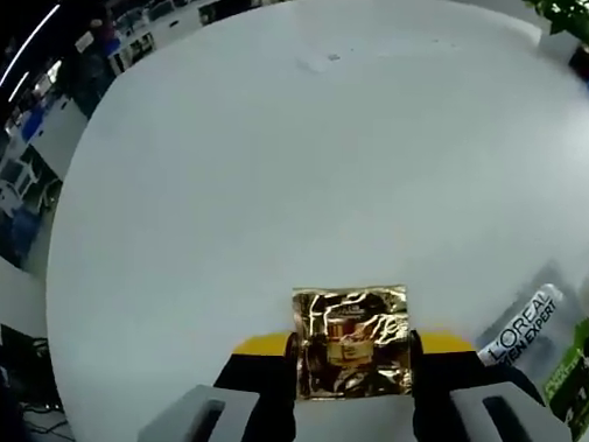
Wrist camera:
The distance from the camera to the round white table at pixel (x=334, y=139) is 18.9cm.
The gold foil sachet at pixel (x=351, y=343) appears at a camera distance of 11.5cm.
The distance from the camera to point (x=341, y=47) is 28.6cm.
